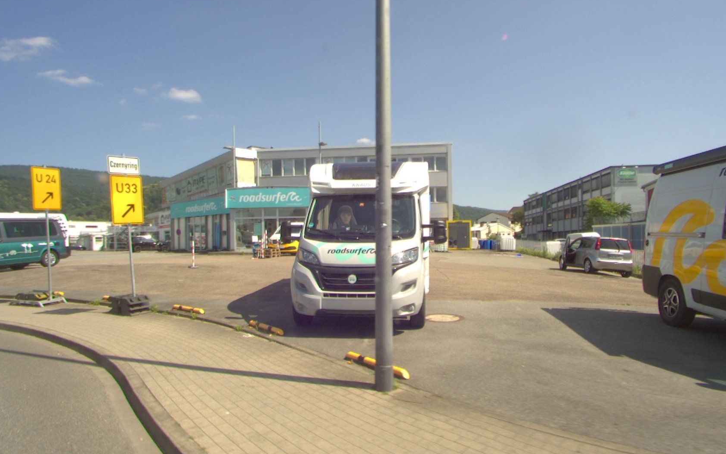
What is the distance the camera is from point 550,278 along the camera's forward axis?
47.9 ft

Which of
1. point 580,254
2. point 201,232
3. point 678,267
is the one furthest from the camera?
point 201,232

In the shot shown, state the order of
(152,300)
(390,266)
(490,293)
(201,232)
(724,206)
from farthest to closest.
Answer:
(201,232) → (490,293) → (152,300) → (724,206) → (390,266)

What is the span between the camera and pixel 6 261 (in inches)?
618

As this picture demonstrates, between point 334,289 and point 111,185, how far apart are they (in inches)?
204

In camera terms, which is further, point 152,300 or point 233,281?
point 233,281

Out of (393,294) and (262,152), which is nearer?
(393,294)

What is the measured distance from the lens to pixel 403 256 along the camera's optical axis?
617cm

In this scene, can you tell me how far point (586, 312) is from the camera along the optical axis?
7748mm

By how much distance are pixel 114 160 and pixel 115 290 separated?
4206 mm

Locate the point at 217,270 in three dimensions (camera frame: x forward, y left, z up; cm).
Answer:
(1456, 501, -145)

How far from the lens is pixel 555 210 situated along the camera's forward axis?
3089 inches

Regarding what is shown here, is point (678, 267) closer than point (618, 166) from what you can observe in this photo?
Yes

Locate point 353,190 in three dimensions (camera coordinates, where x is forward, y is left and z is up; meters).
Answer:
(7.07, 0.17, 0.58)

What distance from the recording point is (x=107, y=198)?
7951 millimetres

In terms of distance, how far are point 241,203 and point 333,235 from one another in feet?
83.5

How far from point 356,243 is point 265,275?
8029 mm

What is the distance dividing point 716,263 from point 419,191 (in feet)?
13.9

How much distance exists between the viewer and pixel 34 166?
30.7 ft

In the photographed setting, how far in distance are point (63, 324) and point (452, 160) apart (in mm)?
42426

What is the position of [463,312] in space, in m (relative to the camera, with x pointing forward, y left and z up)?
(7.65, -1.84, -1.49)

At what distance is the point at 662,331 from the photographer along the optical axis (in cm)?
626

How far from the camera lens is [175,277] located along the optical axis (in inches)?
518
